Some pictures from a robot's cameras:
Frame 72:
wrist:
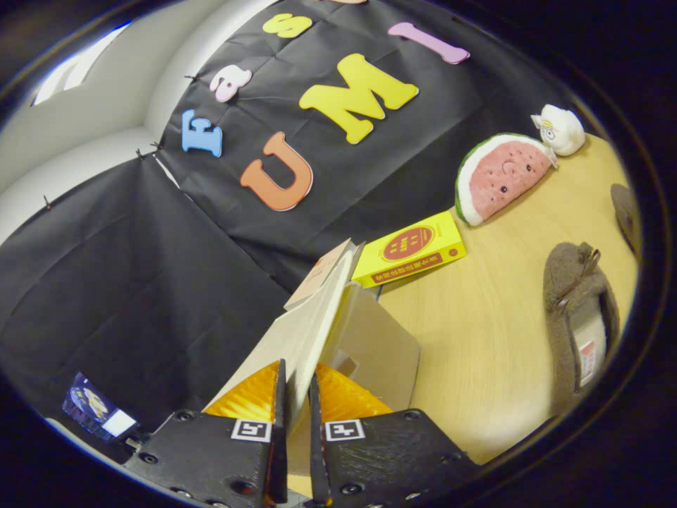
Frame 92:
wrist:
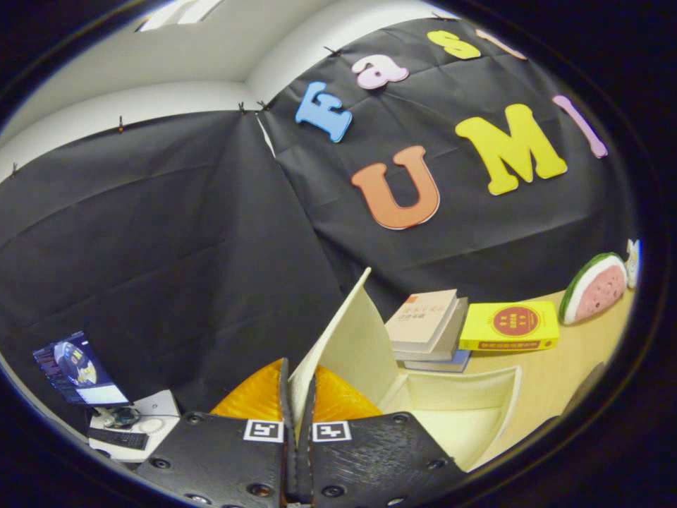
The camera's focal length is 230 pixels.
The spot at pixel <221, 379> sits 72.5 centimetres from the camera.
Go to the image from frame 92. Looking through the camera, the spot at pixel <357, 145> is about 86.4 centimetres away.
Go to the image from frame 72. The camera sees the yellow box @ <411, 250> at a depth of 49.8 centimetres.
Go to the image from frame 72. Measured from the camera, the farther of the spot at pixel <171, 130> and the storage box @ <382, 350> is the spot at pixel <171, 130>.
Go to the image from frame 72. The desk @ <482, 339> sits 23.8 centimetres from the camera.
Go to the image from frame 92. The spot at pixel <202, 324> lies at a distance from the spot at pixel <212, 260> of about 29.9 centimetres.
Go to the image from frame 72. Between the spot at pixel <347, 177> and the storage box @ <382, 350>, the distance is 72.8 centimetres.
